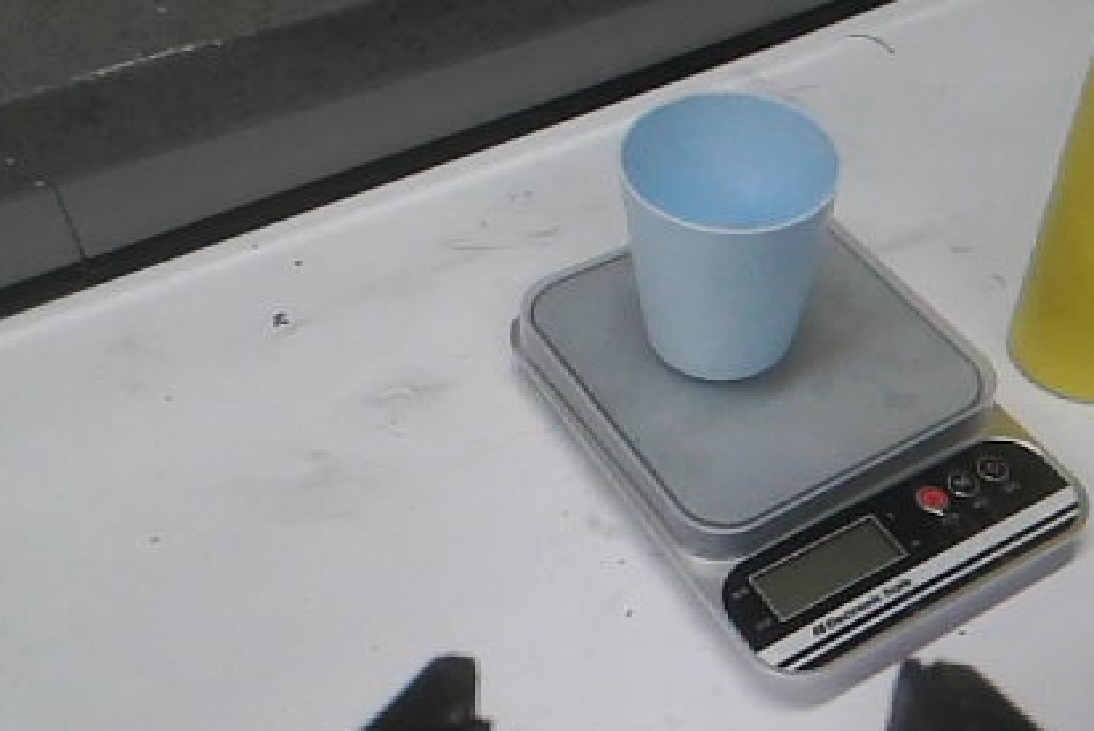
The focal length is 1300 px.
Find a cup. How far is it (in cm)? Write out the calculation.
Pixel: (726, 171)
Endpoints: (730, 94), (730, 378)
Size in the image = 378 - 94 = 284 px
Real size: about 10.0 cm
Depth = focal length * real size / size in the image = 1300 * 10.0 / 284 = 45.8 cm
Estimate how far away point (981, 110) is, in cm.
66.6
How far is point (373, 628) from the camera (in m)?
0.450
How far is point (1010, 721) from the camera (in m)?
0.104
